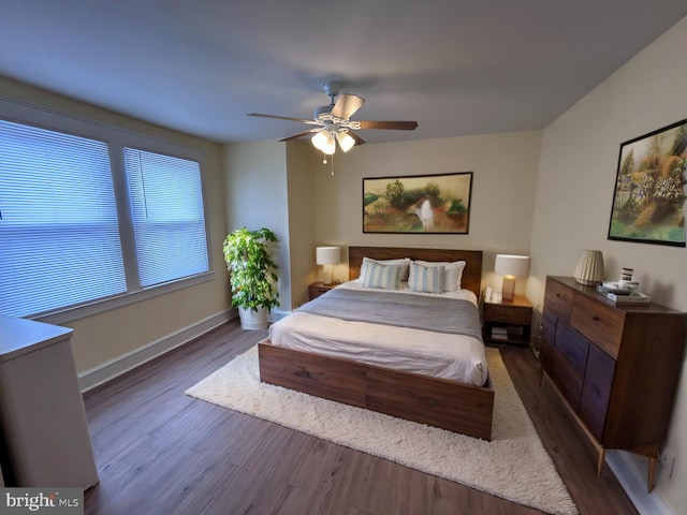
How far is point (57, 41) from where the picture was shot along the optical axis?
5.19 ft

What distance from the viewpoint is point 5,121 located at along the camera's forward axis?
200 cm

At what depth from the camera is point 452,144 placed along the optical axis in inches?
142

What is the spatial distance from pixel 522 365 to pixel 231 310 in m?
3.88

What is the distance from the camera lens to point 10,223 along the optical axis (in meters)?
2.03

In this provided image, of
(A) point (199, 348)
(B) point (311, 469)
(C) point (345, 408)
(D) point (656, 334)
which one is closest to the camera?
(D) point (656, 334)

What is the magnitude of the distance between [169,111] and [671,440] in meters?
4.33

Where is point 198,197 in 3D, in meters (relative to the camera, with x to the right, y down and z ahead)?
(-1.93, -0.79, 3.60)

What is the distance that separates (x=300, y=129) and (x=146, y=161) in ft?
5.69

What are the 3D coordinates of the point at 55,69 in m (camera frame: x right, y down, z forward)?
(-1.99, -1.30, 1.88)

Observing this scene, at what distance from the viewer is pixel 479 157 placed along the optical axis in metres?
3.54

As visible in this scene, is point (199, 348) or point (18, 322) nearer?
point (18, 322)

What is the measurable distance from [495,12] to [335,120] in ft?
3.51

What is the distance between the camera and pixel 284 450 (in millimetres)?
1846

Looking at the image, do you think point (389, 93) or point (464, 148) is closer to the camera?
point (389, 93)

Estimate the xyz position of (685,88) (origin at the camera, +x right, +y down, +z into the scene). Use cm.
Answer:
(180, -89, 143)

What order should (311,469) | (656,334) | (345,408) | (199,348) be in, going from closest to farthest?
(656,334), (311,469), (345,408), (199,348)

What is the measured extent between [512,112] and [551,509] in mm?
3132

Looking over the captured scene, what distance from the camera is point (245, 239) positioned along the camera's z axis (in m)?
3.61

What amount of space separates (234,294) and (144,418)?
1.93 meters

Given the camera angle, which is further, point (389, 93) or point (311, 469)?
point (389, 93)

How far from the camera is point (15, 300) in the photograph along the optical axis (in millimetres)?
2057

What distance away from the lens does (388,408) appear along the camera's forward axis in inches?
83.3
